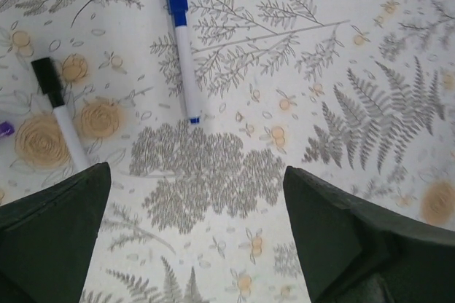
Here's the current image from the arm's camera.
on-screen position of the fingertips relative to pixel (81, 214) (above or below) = above
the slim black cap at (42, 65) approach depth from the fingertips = 8.5 cm
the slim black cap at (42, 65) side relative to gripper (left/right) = left
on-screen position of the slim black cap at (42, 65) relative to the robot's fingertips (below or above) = above
